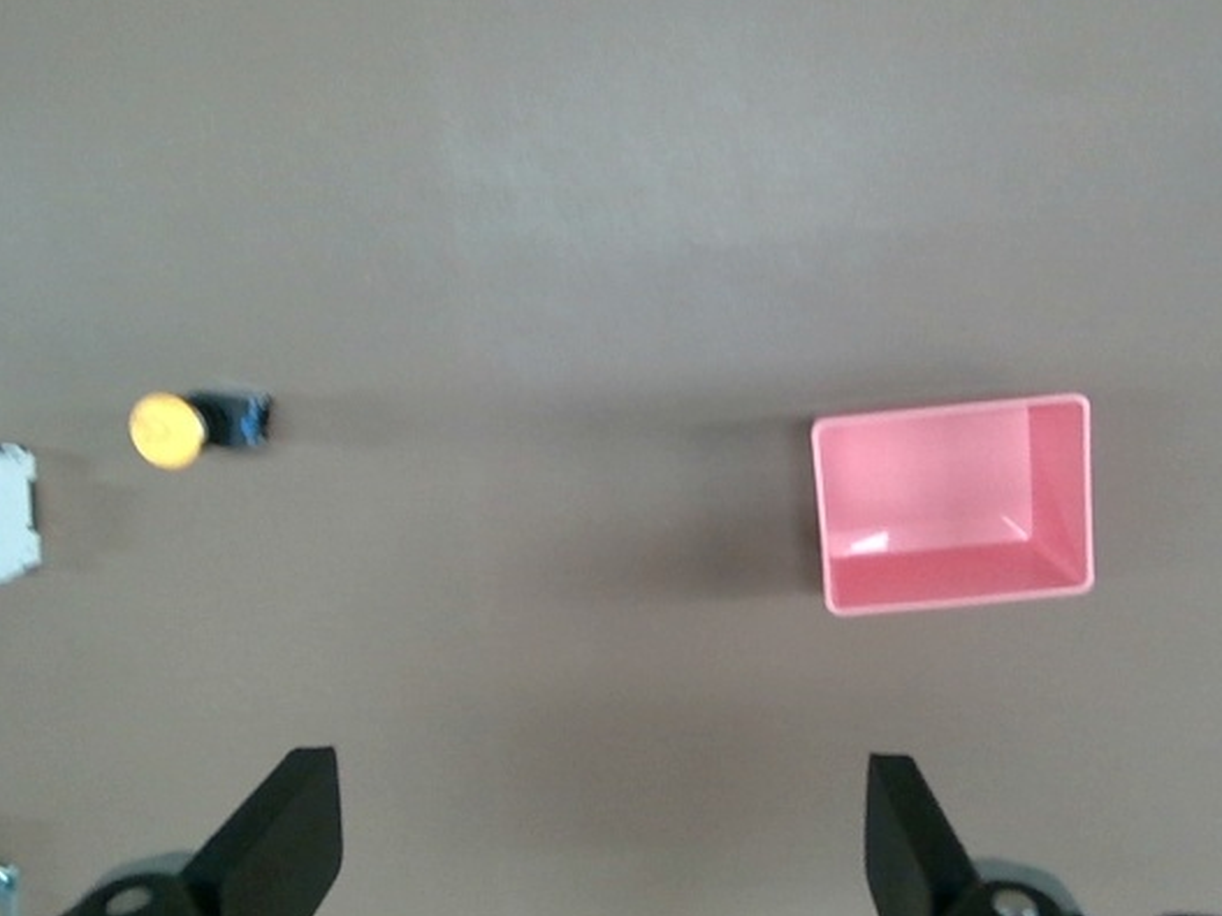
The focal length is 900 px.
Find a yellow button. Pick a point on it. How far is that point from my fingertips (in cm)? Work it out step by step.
Where the fingertips would meet: at (612, 775), depth ≈ 16.4 cm
Yellow button: at (168, 432), depth ≈ 47.7 cm
Ahead = object depth − fingertip depth = 47.7 − 16.4 = 31.3 cm
Right of the fingertips ≈ -25.9 cm
Down from the fingertips ≈ -6.9 cm
Straight-line distance = √(ahead² + right² + down²) = √(31.3² + (-25.9)² + (-6.9)²) = 41.2 cm
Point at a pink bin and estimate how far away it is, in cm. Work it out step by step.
Position in the image: (951, 504)
Opposite edges: (820, 517), (1088, 493)
Apparent size = √((1088 − 820)² + (517 − 493)²) = 269 px
Actual size ≈ 15.1 cm
Depth = focal length × actual size ÷ apparent size = 900 × 15.1 ÷ 269 = 50.5 cm
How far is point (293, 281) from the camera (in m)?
0.537
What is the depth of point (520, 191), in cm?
52.1
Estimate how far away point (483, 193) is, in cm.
52.3
